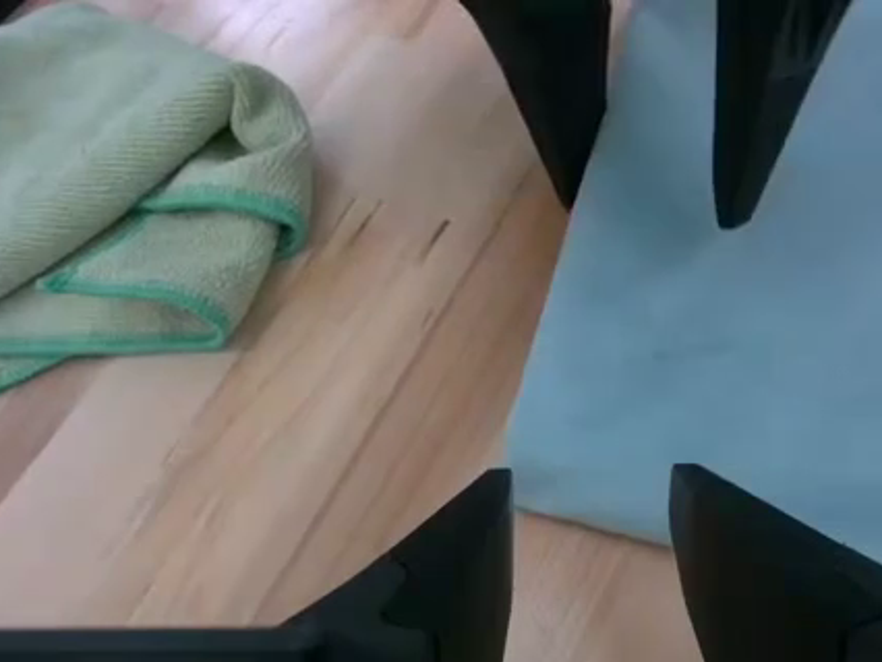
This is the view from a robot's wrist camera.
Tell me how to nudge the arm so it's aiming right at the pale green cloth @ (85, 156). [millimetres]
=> That's 153 mm to the left and 50 mm up.
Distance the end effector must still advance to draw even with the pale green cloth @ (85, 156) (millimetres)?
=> 130 mm ahead.
